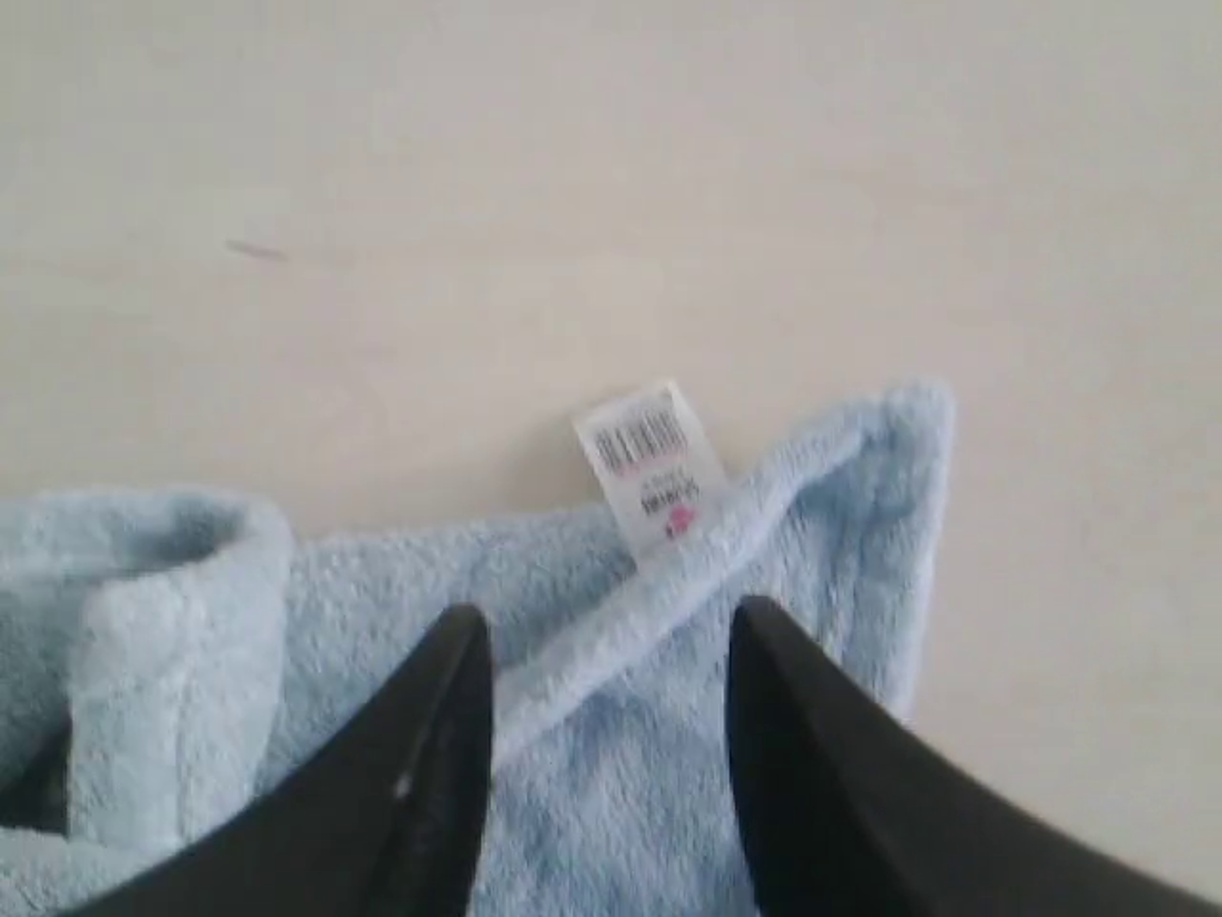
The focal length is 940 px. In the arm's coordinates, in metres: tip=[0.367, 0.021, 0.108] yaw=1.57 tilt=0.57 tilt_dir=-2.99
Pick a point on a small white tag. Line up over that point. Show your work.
Small white tag: at (650, 465)
Where the gripper would land: (636, 644)
Offset right in the picture ≈ 0.003 m
Offset up in the picture ≈ 0.043 m
Picture right, in the arm's axes = (cos(yaw), sin(yaw)) = (cos(1.57), sin(1.57)) = (0.001, 1.000)
Picture up, in the arm's axes = (-sin(yaw), cos(yaw)) = (-1.000, 0.001)
Move = offset right · picture right + offset up · picture up = 0.003 · (0.001, 1.000) + 0.043 · (-1.000, 0.001) = (-0.043, 0.003) m
Goal = tip + move = (0.367, 0.021) + (-0.043, 0.003) = (0.324, 0.024) m
Length of the move = √((-0.043)² + 0.003²) = 0.043 m
Lined up before moving (within 0.02 m)? 0.043 ≥ 0.02, so no
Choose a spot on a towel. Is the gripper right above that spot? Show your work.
Towel: at (611, 767)
Where the gripper would land: (636, 644)
Offset right in the picture ≈ -0.005 m
Offset up in the picture ≈ -0.027 m
Picture right, in the arm's axes = (cos(yaw), sin(yaw)) = (cos(1.57), sin(1.57)) = (0.001, 1.000)
Picture up, in the arm's axes = (-sin(yaw), cos(yaw)) = (-1.000, 0.001)
Move = offset right · picture right + offset up · picture up = -0.005 · (0.001, 1.000) + (-0.027) · (-1.000, 0.001) = (0.027, -0.005) m
Goal = tip + move = (0.367, 0.021) + (0.027, -0.005) = (0.394, 0.016) m
Length of the move = √(0.027² + (-0.005)²) = 0.027 m
Lined up (within 0.02 m)? 0.027 ≥ 0.02, so no
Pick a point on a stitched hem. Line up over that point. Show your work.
Stitched hem: at (764, 501)
Where the gripper would land: (636, 644)
Offset right in the picture ≈ 0.031 m
Offset up in the picture ≈ 0.034 m
Picture right, in the arm's axes = (cos(yaw), sin(yaw)) = (cos(1.57), sin(1.57)) = (0.001, 1.000)
Picture up, in the arm's axes = (-sin(yaw), cos(yaw)) = (-1.000, 0.001)
Move = offset right · picture right + offset up · picture up = 0.031 · (0.001, 1.000) + 0.034 · (-1.000, 0.001) = (-0.034, 0.031) m
Goal = tip + move = (0.367, 0.021) + (-0.034, 0.031) = (0.333, 0.052) m
Length of the move = √((-0.034)² + 0.031²) = 0.046 m
Lined up before moving (within 0.02 m)? 0.046 ≥ 0.02, so no
